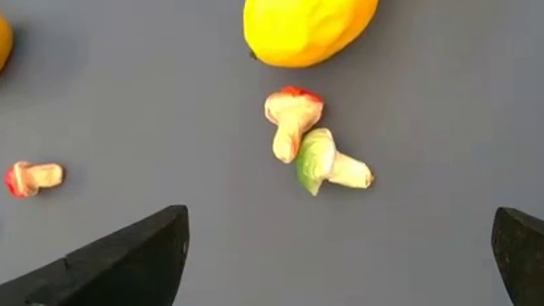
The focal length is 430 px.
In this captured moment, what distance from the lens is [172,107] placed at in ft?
0.868

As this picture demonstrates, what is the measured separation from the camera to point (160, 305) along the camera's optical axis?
0.304 feet

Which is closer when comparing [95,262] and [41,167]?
[95,262]

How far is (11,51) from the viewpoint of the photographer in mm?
338

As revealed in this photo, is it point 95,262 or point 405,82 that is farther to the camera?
point 405,82

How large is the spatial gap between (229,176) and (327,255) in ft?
0.230

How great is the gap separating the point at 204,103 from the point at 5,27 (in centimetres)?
17.8

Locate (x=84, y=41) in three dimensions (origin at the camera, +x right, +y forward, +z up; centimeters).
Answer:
(-12.8, 30.4, 7.7)

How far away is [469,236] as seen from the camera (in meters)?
0.183

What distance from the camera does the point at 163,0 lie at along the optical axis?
274 mm

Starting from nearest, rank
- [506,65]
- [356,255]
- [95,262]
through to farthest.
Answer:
[95,262]
[506,65]
[356,255]

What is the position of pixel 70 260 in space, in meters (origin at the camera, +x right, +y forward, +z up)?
(-0.035, 0.077, -0.019)

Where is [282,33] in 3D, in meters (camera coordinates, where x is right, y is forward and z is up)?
(0.005, 0.187, 0.052)

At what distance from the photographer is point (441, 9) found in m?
0.196

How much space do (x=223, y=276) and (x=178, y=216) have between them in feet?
0.493

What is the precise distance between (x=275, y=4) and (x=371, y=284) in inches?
5.33

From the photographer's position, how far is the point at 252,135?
23.8 cm

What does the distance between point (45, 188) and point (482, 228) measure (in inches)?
11.04

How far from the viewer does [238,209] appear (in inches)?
9.38

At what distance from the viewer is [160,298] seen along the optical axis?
0.303 ft

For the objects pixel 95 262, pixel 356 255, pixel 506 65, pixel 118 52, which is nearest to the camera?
pixel 95 262
